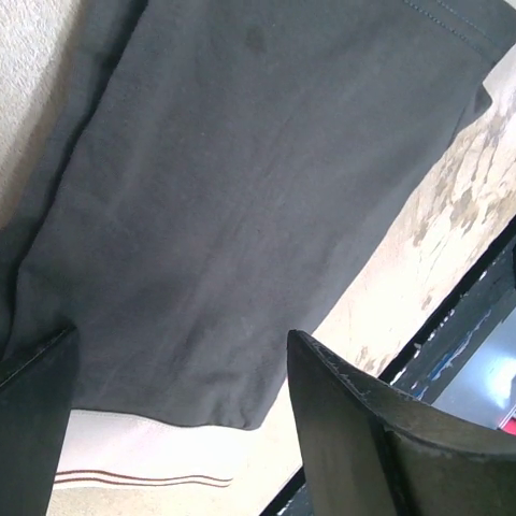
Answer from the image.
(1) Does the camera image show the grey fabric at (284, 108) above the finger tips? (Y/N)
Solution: Y
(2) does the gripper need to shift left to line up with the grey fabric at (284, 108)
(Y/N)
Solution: N
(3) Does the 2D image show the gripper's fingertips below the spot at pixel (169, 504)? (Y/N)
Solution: N
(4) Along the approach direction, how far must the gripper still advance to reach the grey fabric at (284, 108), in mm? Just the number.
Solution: 65
